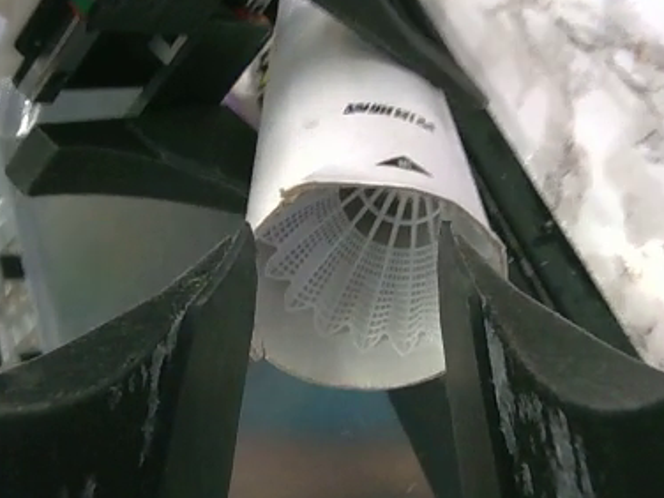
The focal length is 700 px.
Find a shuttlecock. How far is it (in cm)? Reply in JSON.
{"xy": [362, 172], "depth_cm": 15.8}
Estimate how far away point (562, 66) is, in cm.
41.2
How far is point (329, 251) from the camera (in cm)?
18.4
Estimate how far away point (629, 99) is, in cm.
38.5
